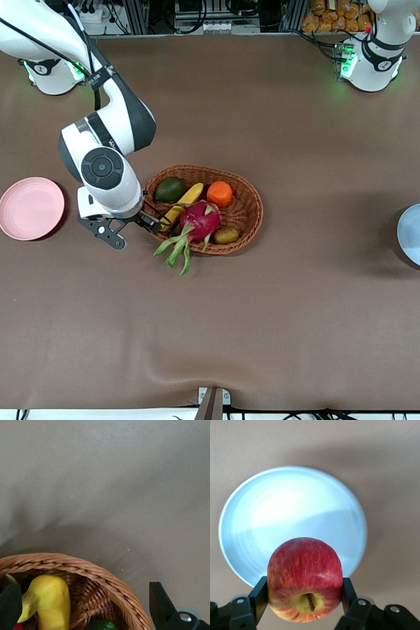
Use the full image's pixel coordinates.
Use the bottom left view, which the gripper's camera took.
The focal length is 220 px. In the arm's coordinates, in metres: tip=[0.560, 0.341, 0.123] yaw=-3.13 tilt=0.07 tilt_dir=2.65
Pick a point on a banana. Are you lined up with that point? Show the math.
Banana: at (50, 607)
Where the gripper would land: (85, 539)
Offset right in the picture ≈ -0.036 m
Offset up in the picture ≈ -0.044 m
Picture right, in the arm's axes = (cos(yaw), sin(yaw)) = (cos(-3.13), sin(-3.13)) = (-1.000, -0.012)
Picture up, in the arm's axes = (-sin(yaw), cos(yaw)) = (0.012, -1.000)
Move = offset right · picture right + offset up · picture up = -0.036 · (-1.000, -0.012) + (-0.044) · (0.012, -1.000) = (0.035, 0.044) m
Target = tip + move = (0.560, 0.341) + (0.035, 0.044) = (0.595, 0.385) m
Distance to move = √(0.035² + 0.044²) = 0.056 m
Lined up (within 0.02 m)? 0.056 ≥ 0.02, so no
